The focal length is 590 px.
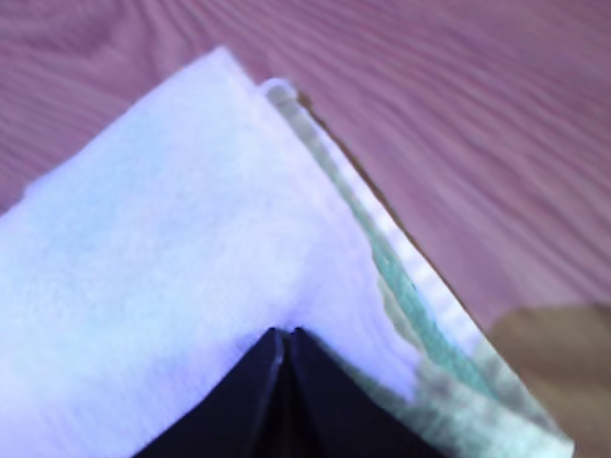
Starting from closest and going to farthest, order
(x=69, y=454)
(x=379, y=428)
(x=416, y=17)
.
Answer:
(x=379, y=428)
(x=69, y=454)
(x=416, y=17)

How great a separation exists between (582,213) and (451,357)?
0.04 meters

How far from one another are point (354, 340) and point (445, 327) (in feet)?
0.07

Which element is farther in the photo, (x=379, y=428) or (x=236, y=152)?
(x=236, y=152)

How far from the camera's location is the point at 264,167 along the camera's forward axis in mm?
153

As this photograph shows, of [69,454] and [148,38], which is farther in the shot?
[148,38]

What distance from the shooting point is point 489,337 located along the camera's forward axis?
0.13 metres

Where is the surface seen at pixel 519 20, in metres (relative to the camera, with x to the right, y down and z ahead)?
(0.056, -0.054, 0.159)

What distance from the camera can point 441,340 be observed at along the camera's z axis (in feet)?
0.44

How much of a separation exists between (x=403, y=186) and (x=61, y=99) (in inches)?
4.19

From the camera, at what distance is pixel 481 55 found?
157mm

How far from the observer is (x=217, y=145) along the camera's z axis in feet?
0.52

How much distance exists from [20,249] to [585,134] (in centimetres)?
14.6

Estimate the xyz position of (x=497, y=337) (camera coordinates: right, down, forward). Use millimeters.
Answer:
(42, 24, 134)

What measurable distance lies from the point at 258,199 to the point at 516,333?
0.07 metres

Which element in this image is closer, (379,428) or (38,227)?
(379,428)

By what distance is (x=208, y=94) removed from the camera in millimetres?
165

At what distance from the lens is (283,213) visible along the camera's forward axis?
14.8 centimetres

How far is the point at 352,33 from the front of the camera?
6.56 inches

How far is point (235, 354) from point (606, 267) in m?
0.09

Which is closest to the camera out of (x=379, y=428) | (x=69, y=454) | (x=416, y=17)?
(x=379, y=428)

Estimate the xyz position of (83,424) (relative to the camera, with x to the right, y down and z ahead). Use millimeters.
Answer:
(-52, 46, 139)

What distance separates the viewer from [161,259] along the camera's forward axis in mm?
150
